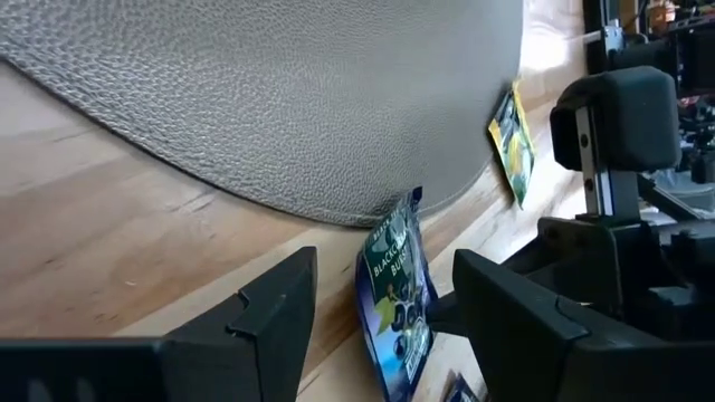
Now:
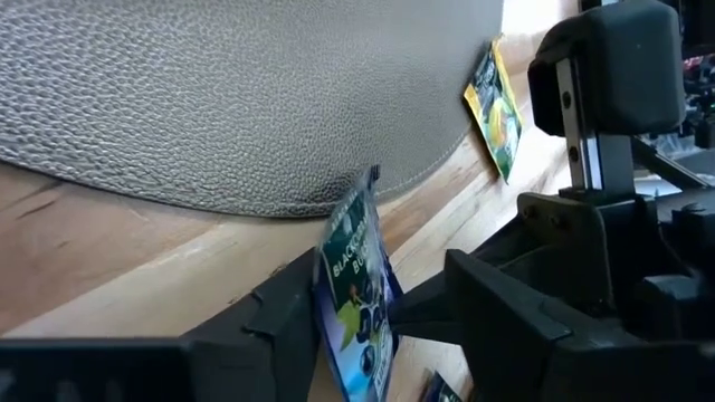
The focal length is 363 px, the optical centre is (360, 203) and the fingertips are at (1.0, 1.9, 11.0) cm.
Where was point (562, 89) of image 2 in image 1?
[580, 132]
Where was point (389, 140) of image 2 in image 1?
[431, 166]
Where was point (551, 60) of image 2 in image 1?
[571, 108]
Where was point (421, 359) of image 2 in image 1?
[450, 358]
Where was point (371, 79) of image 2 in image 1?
[418, 114]
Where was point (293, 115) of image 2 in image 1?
[363, 143]
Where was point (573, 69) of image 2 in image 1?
[590, 116]
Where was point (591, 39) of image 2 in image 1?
[605, 94]
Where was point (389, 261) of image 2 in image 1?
[428, 269]
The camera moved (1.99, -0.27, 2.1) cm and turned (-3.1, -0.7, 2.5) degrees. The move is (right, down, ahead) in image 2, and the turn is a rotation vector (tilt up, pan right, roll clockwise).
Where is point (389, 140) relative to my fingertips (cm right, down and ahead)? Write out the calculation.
In image 1: (431, 166)
Lens distortion: small
Without the rotation = (431, 166) rotated by (3.1, 0.7, -2.5) degrees = (434, 143)
Disparity in x = 434 - 389 = 45 px
Pixels from centre = 434 - 360 = 74 px
Depth = (focal length * move right - pixels from centre * move ahead) / disparity = (363 * 1.99 - 74 * 2.1) / 45 = (722.37 - 155.4) / 45 = 566.97 / 45 = 12.6 cm
Right of the camera = (x - centre x) * depth / focal length = (389 - 360) * 12.6 / 363 = 1.0 cm
Down from the camera = (y - centre y) * depth / focal length = (140 - 203) * 12.6 / 363 = -2.2 cm
Offset = (right, down, depth) - fingertips = (1.0, -2.2, 12.6) - (1.0, 1.9, 11.0) = (0.0, -4.1, 1.6) cm
Would closing now pinch that exact spot? no
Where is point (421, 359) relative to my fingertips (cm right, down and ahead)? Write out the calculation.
In image 1: (450, 358)
Lens distortion: small
Without the rotation = (450, 358) rotated by (3.1, 0.7, -2.5) degrees = (459, 332)
Disparity in x = 459 - 421 = 38 px
Pixels from centre = 459 - 360 = 99 px
Depth = (focal length * move right - pixels from centre * move ahead) / disparity = (363 * 1.99 - 99 * 2.1) / 38 = (722.37 - 207.9) / 38 = 514.47 / 38 = 13.5 cm
Right of the camera = (x - centre x) * depth / focal length = (421 - 360) * 13.5 / 363 = 2.3 cm
Down from the camera = (y - centre y) * depth / focal length = (359 - 203) * 13.5 / 363 = 5.8 cm
Offset = (right, down, depth) - fingertips = (2.3, 5.8, 13.5) - (1.0, 1.9, 11.0) = (1.3, 3.9, 2.5) cm
Would closing now pinch that exact spot? no
